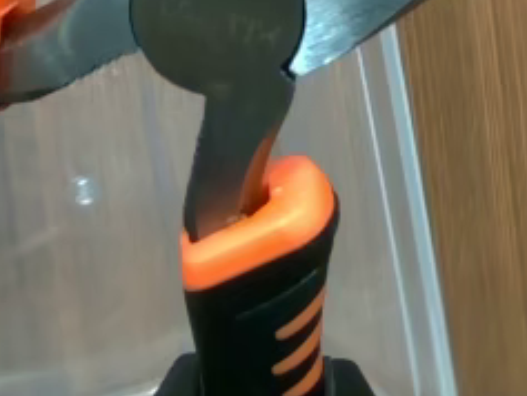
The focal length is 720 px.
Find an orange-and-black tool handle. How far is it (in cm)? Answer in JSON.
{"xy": [254, 265], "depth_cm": 7.1}
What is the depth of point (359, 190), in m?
0.315
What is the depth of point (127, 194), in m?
0.285
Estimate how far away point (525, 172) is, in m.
0.341
